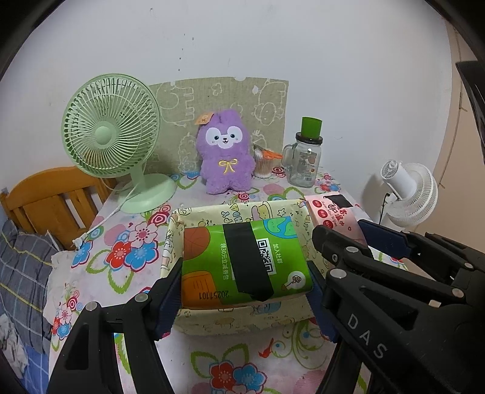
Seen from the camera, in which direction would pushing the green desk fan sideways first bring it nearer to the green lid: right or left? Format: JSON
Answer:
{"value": "right"}
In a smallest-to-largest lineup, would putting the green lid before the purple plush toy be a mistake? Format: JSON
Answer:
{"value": "no"}
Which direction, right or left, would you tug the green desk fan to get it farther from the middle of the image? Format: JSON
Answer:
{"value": "left"}
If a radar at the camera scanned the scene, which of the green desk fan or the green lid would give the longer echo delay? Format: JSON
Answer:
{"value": "the green lid"}
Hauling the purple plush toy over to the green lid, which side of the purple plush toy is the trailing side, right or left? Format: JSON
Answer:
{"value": "left"}
